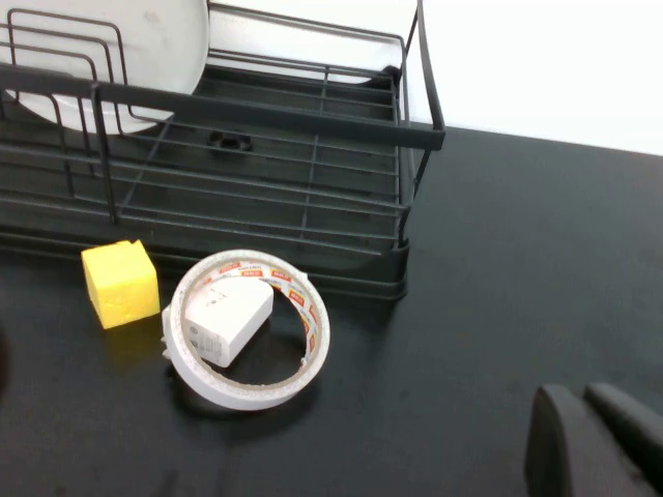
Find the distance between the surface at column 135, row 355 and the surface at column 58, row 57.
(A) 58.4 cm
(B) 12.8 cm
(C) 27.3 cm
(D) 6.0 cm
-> C
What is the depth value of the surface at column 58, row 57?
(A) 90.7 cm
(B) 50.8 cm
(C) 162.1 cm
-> B
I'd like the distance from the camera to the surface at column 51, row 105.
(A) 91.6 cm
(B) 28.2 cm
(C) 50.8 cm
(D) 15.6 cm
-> C
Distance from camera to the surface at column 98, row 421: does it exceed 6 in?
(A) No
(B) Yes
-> B
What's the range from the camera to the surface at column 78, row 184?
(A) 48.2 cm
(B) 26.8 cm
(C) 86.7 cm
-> A
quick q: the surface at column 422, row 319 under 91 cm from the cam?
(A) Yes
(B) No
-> A
